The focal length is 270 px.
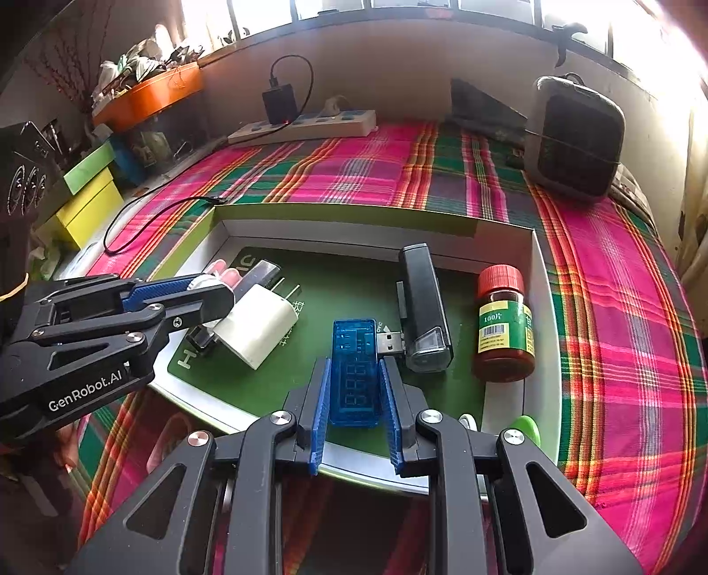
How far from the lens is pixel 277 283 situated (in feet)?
0.586

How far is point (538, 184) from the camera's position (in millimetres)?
235

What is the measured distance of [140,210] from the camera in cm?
32.3

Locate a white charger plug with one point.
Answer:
(255, 325)

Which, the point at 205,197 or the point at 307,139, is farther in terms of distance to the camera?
the point at 307,139

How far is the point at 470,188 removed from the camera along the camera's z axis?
23.3cm

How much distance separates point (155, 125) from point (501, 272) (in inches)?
24.21

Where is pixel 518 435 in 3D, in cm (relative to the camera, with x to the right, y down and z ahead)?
(5.0, 4.2, 6.3)

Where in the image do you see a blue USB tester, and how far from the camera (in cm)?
[356, 371], 12.3 cm

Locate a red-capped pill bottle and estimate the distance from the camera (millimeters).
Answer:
[505, 323], 108 millimeters

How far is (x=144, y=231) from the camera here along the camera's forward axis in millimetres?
274

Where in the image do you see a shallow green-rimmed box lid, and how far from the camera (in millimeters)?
[346, 216], 173 millimeters

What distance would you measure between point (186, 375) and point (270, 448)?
0.366ft

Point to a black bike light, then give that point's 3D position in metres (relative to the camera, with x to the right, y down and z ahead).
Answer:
[421,300], at (0.033, 0.002, 0.125)

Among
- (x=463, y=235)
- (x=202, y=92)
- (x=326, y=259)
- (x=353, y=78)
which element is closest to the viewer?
(x=463, y=235)

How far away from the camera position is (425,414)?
0.257ft

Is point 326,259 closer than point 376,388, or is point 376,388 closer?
point 376,388

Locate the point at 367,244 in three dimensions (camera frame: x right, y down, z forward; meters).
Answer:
(0.010, -0.035, 0.180)

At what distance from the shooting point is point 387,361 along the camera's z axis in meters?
0.114

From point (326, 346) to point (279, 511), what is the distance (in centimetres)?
10.1

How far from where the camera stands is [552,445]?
71mm

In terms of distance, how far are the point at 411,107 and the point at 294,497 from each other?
0.510 metres
